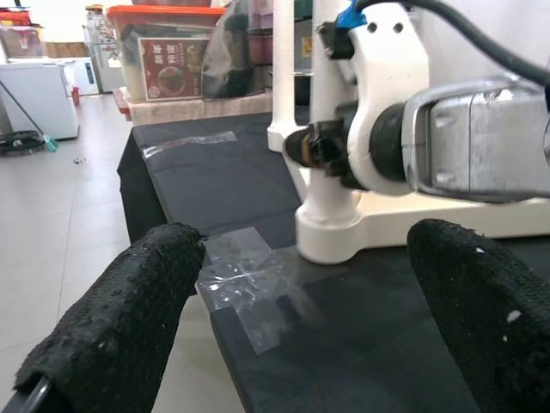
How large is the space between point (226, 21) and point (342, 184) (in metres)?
1.05

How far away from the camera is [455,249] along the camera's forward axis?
0.08m

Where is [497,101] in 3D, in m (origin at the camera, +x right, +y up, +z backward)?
(0.085, 0.040, -0.136)

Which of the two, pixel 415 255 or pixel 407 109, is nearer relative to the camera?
pixel 415 255

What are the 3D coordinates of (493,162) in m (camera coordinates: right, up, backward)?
(0.086, 0.018, -0.141)

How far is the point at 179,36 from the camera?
109.9cm

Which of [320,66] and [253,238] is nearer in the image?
[320,66]

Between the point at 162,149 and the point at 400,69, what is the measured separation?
1.570 ft

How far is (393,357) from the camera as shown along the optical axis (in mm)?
209

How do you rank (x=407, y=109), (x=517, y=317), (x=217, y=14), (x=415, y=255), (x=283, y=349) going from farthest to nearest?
(x=217, y=14) → (x=283, y=349) → (x=407, y=109) → (x=415, y=255) → (x=517, y=317)

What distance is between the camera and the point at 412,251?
0.335 feet

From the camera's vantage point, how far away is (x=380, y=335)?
22.5 centimetres

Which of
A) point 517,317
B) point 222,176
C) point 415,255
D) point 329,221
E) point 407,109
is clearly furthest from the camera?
point 222,176

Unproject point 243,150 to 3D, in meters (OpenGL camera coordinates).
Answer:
(-0.057, 0.094, -0.590)

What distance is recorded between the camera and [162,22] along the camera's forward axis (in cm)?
106.6

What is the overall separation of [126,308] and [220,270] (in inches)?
9.17

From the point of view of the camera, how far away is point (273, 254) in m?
0.31

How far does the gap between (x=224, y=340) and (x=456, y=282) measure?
0.18m

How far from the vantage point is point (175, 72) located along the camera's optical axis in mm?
1122

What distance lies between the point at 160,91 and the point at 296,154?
0.98m

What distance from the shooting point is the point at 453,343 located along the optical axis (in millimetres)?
80

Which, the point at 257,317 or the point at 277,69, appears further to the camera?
the point at 277,69

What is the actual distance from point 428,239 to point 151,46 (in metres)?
1.17
